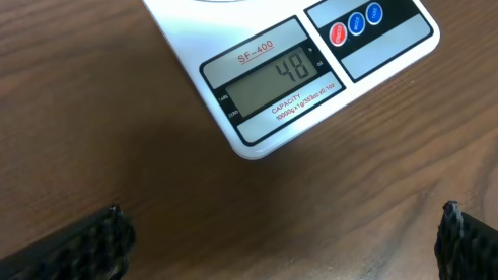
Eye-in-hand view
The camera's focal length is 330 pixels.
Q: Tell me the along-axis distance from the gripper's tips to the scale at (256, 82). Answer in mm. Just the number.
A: 105
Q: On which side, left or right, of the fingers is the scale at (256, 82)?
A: left
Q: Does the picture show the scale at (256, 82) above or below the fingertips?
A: above
